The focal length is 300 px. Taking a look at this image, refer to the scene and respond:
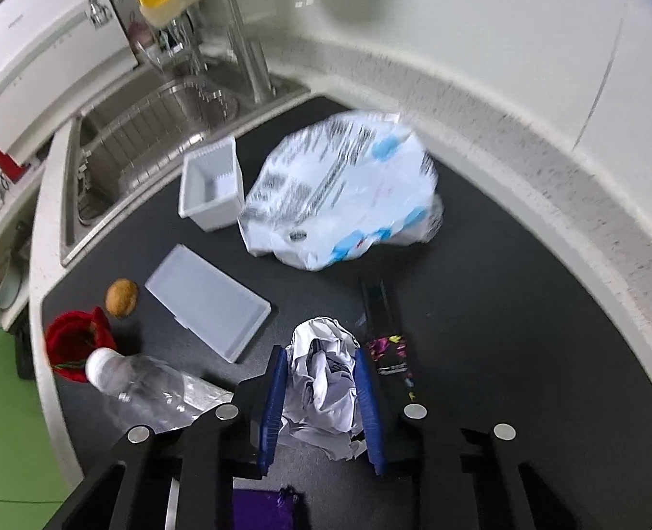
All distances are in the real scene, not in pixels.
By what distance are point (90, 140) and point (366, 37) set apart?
786 mm

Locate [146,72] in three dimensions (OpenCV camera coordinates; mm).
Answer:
(-556, -620, 658)

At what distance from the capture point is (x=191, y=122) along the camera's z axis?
1.750 feet

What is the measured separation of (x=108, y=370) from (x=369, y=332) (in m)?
0.181

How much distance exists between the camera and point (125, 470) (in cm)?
4.5

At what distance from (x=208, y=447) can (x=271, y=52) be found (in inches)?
22.66

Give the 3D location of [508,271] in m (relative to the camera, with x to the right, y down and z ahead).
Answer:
(0.139, 0.003, 0.196)

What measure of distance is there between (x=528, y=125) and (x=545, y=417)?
233mm

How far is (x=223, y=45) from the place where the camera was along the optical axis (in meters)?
0.540

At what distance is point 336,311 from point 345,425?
3.85 inches

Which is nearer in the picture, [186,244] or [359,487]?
[359,487]

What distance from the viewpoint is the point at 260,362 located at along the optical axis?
187 mm

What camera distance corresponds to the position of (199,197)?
0.814 ft

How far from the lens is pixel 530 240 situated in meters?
0.206

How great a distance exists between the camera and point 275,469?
5.93 inches

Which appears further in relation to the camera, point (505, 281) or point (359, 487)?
point (505, 281)

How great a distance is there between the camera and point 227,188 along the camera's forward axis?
268mm

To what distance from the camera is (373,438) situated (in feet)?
0.231

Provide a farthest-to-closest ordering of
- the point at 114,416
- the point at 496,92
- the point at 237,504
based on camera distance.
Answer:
1. the point at 496,92
2. the point at 114,416
3. the point at 237,504

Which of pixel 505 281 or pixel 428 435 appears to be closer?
pixel 428 435

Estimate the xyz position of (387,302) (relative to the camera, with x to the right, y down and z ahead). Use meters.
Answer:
(0.042, 0.025, 0.197)

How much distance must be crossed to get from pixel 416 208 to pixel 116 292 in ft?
0.810

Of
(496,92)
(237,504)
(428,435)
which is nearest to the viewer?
(428,435)
